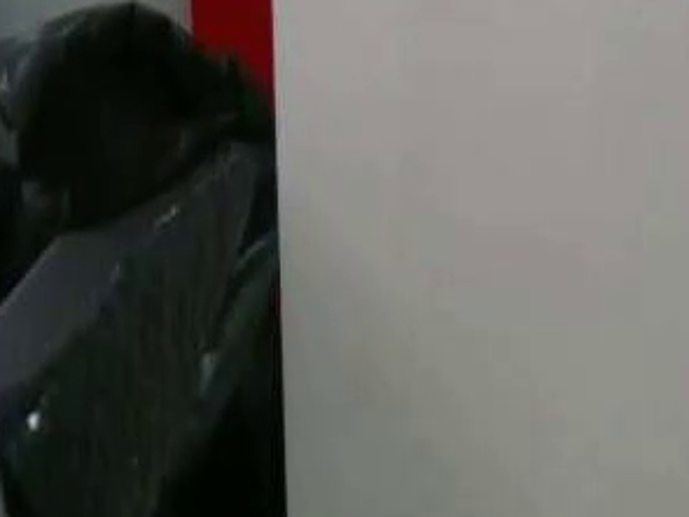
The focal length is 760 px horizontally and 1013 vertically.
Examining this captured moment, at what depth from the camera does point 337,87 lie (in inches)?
18.31

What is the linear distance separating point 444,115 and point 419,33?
0.039 m

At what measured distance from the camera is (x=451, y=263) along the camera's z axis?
460mm

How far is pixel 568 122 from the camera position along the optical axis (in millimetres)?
407

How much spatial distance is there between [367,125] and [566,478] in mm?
204

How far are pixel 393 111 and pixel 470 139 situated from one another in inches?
1.94

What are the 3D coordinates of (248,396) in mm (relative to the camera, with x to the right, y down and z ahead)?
(-61, 68, 535)

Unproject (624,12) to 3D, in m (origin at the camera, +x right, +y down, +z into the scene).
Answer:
(0.149, -0.098, 0.380)

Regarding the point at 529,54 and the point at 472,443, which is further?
the point at 472,443

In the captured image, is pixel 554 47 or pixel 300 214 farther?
pixel 300 214

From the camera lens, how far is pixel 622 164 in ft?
1.310

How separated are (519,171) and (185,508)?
0.260 meters

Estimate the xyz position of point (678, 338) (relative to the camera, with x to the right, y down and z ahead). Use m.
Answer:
(0.189, 0.035, 0.408)

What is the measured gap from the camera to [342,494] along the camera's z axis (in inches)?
21.14

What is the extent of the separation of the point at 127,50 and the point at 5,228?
121 millimetres

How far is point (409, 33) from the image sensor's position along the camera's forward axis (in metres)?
0.437

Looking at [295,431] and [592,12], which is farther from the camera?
[295,431]

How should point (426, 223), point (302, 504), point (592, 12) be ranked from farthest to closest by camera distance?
point (302, 504)
point (426, 223)
point (592, 12)

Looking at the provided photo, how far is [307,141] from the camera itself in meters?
0.484

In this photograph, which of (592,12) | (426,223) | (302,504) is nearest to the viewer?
(592,12)

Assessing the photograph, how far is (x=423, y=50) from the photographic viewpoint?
43.5 cm

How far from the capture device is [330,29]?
45.8 centimetres

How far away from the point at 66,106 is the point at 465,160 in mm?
232
